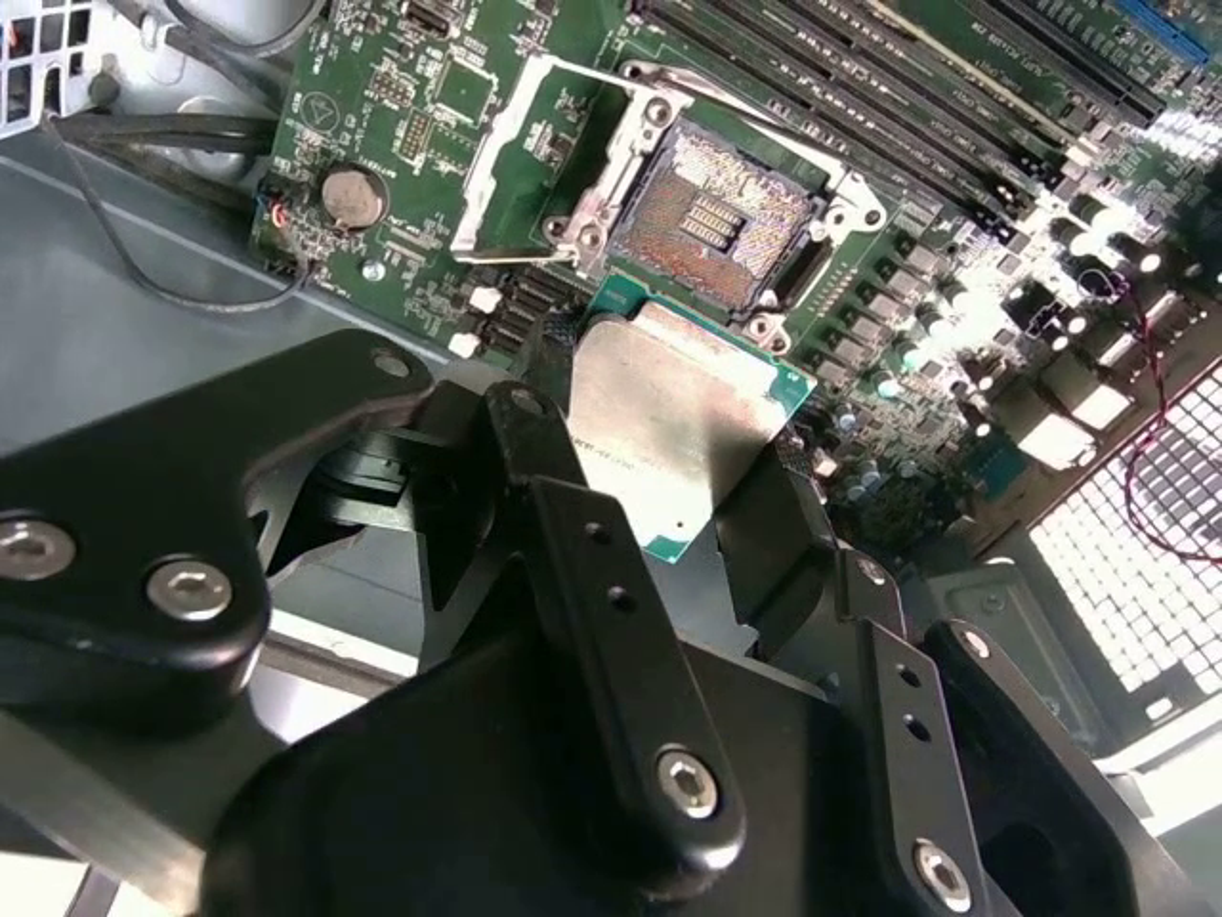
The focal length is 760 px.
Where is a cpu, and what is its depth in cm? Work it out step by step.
Position in the image: (673, 390)
Edge pixels: (572, 372), (743, 472)
Span in pixels = √((743 - 572)² + (472 - 372)²) = 198 px
Real span ≈ 4.0 cm
Depth = focal length × real span / span in pixels = 760 × 4.0 / 198 = 15.4 cm
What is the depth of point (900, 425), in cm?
30.8
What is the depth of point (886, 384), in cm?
28.9
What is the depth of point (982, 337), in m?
0.285
